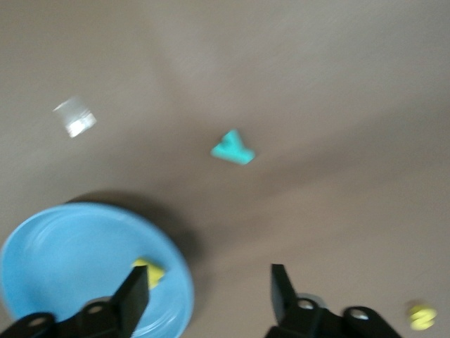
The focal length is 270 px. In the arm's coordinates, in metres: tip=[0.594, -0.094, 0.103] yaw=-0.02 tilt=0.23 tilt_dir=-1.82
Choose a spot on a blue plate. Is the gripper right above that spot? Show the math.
Blue plate: at (69, 256)
Going straight down, the gripper lands at: (222, 201)
Offset right in the image ≈ -0.165 m
Offset up in the image ≈ -0.061 m
Image right, in the arm's axes = (cos(yaw), sin(yaw)) = (cos(-0.02), sin(-0.02)) = (1.000, -0.020)
Image up, in the arm's axes = (-sin(yaw), cos(yaw)) = (0.020, 1.000)
Move = offset right × image right + offset up × image up = -0.165 × (1.000, -0.020) + (-0.061) × (0.020, 1.000) = (-0.166, -0.058) m
Target = tip + move = (0.594, -0.094) + (-0.166, -0.058) = (0.428, -0.152) m
Distance to move = √((-0.166)² + (-0.058)²) = 0.176 m
Lined up (within 0.02 m)? 0.176 ≥ 0.02, so no
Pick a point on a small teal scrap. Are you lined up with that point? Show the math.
Small teal scrap: at (232, 151)
Going straight down, the gripper lands at: (222, 201)
Offset right in the image ≈ 0.011 m
Offset up in the image ≈ 0.051 m
Image right, in the arm's axes = (cos(yaw), sin(yaw)) = (cos(-0.02), sin(-0.02)) = (1.000, -0.020)
Image up, in the arm's axes = (-sin(yaw), cos(yaw)) = (0.020, 1.000)
Move = offset right × image right + offset up × image up = 0.011 × (1.000, -0.020) + 0.051 × (0.020, 1.000) = (0.012, 0.051) m
Target = tip + move = (0.594, -0.094) + (0.012, 0.051) = (0.606, -0.043) m
Distance to move = √(0.012² + 0.051²) = 0.052 m
Lined up (within 0.02 m)? 0.052 ≥ 0.02, so no
